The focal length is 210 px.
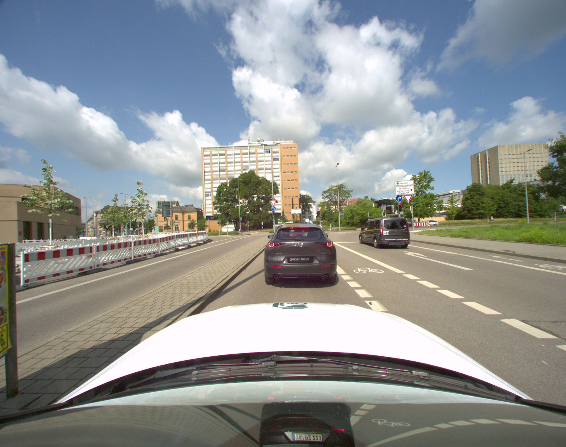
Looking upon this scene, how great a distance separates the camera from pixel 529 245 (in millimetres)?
10228

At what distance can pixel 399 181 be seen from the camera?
1988 cm

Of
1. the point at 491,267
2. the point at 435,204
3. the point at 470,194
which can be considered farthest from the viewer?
the point at 470,194

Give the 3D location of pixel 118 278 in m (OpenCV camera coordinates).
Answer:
(-5.45, 1.79, 6.82)

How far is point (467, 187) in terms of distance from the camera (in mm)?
65999

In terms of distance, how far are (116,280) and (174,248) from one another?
823 centimetres

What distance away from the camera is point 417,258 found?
28.7 ft

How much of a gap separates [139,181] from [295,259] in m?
19.6

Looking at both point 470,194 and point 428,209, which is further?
point 470,194

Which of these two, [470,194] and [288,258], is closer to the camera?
[288,258]

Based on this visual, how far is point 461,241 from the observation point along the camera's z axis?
13.2 meters

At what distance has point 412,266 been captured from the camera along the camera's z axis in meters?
7.18

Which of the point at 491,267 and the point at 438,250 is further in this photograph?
the point at 438,250

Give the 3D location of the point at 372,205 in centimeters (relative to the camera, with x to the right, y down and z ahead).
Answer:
(2229, -419, 5515)

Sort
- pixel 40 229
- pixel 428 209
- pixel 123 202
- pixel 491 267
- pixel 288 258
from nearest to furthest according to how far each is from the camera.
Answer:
1. pixel 288 258
2. pixel 491 267
3. pixel 40 229
4. pixel 123 202
5. pixel 428 209

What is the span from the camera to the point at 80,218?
3679cm

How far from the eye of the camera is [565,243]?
9.67 m

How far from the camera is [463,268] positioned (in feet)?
22.1

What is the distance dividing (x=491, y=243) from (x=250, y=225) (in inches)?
2328

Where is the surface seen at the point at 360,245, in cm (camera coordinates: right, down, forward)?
(491, 154, 1414)

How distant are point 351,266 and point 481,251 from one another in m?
7.41

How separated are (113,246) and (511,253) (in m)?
17.2

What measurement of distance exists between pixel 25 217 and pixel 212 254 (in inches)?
874
